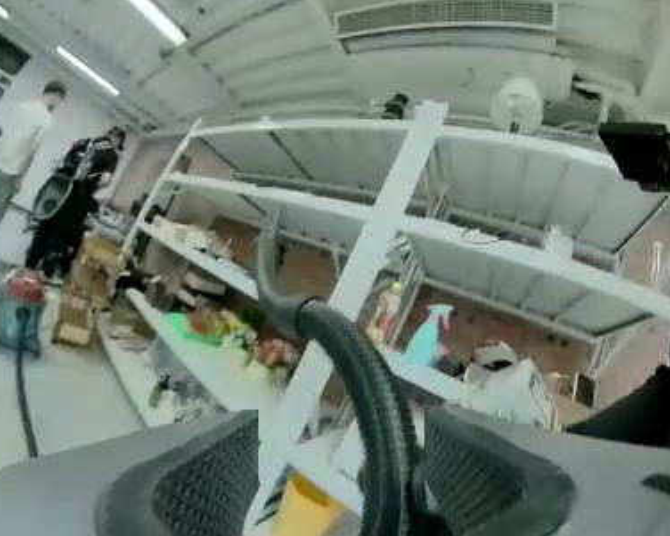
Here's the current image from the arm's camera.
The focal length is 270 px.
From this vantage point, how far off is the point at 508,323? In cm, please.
119.1 cm
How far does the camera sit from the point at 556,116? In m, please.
1.324 m
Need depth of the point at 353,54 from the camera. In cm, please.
154.3 cm
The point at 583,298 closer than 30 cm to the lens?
No
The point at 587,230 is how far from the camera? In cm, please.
97.1 cm
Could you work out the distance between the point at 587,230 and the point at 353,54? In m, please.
1.729 m
